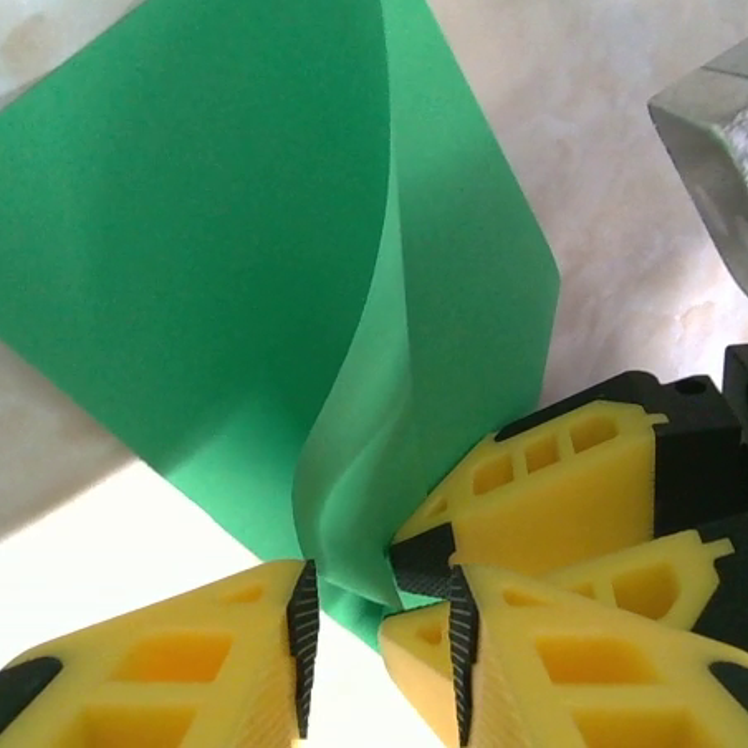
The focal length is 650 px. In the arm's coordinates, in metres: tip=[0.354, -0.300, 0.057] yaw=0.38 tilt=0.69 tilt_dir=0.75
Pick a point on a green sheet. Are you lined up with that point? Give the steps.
Green sheet: at (249, 225)
Where the gripper would land, going straight down: (257, 497)
Error right in the image: about 0.000 m
Error up in the image: about 0.052 m
Image right, in the arm's axes = (cos(yaw), sin(yaw)) = (cos(0.38), sin(0.38)) = (0.929, 0.371)
Image up, in the arm's axes = (-sin(yaw), cos(yaw)) = (-0.371, 0.929)
Move = error right * image right + error up * image up = 0.000 * (0.929, 0.371) + 0.052 * (-0.371, 0.929) = (-0.019, 0.048) m
Target = tip + move = (0.354, -0.300) + (-0.019, 0.048) = (0.335, -0.252) m
Length of the move = sqrt((-0.019)^2 + 0.048^2) = 0.052 m
Lined up (within 0.02 m)? 0.052 >= 0.02, so no
